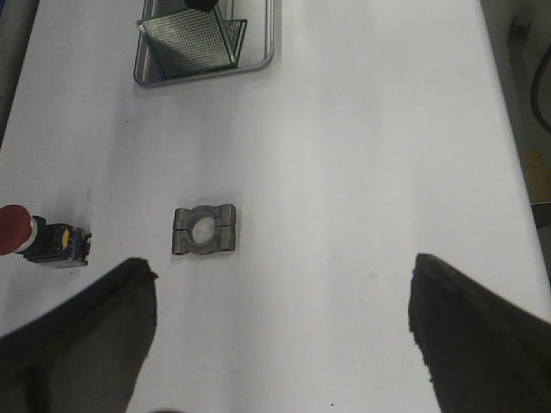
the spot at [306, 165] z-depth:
35cm.
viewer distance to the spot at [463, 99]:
34cm.
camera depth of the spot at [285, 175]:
35cm.
